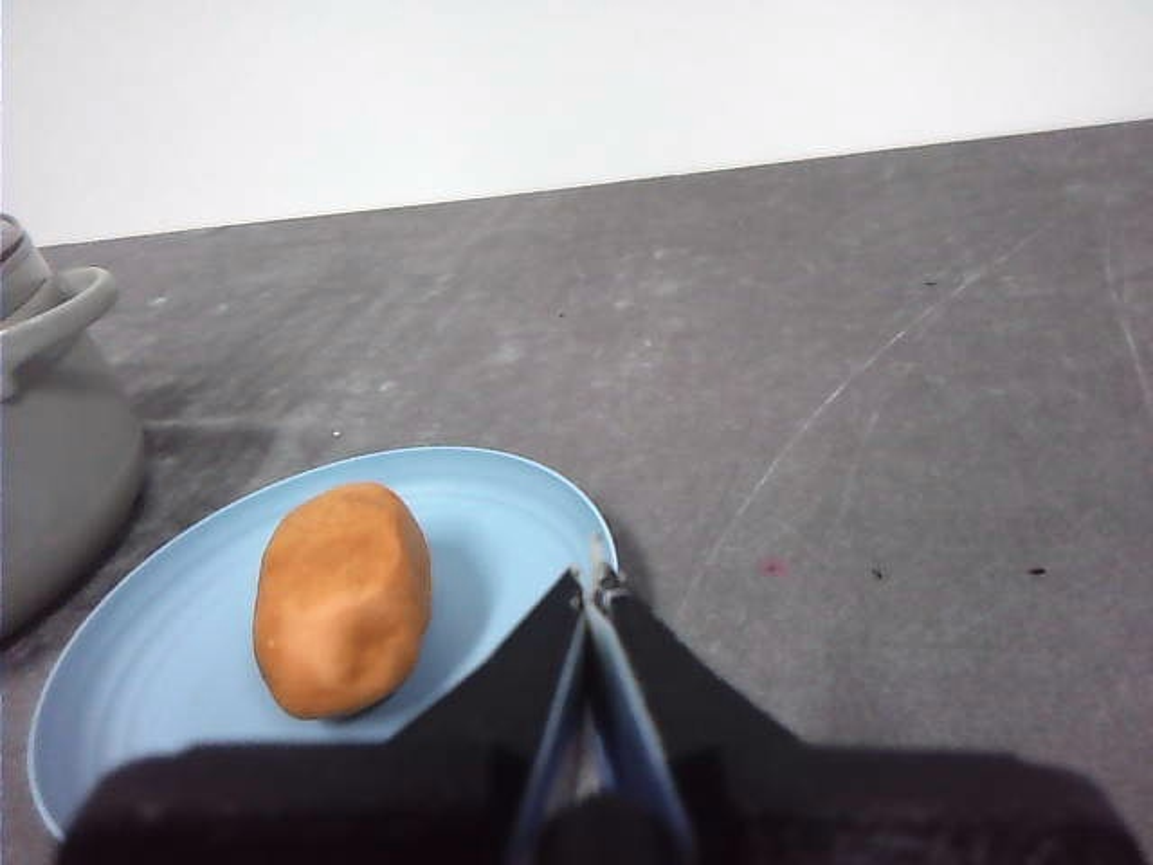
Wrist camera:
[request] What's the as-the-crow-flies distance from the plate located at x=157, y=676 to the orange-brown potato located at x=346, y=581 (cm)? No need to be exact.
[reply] 10 centimetres.
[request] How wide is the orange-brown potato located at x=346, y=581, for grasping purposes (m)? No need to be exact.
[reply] 0.05 metres.
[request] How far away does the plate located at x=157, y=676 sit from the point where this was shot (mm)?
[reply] 298 millimetres.
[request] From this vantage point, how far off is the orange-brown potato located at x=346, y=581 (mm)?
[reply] 251 millimetres.
